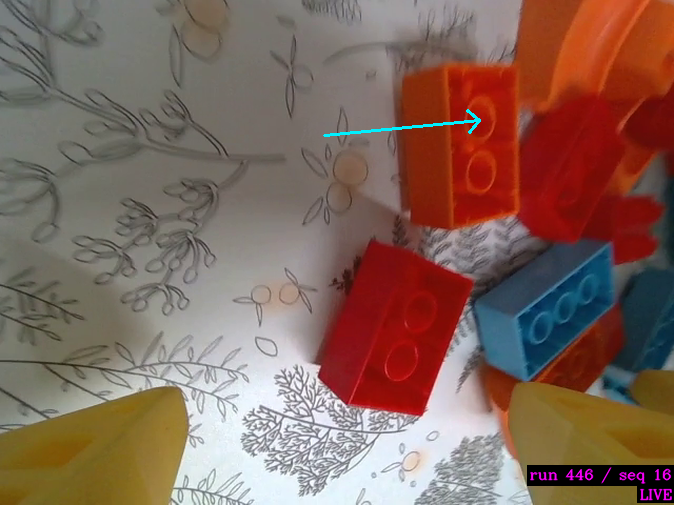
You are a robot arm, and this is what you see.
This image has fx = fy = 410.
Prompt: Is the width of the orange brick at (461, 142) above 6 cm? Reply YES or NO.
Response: NO

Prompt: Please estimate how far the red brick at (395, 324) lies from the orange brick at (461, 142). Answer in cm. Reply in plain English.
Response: The straight-line distance between the red brick at (395, 324) and the orange brick at (461, 142) is 5.9 cm.

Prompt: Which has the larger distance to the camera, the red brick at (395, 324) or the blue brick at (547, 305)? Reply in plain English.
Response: Given the red brick at (395, 324) and the blue brick at (547, 305), the farther one from the lens is the blue brick.

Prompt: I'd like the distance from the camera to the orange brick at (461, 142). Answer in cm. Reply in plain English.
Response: The camera is separated from the orange brick at (461, 142) by 12.6 cm.

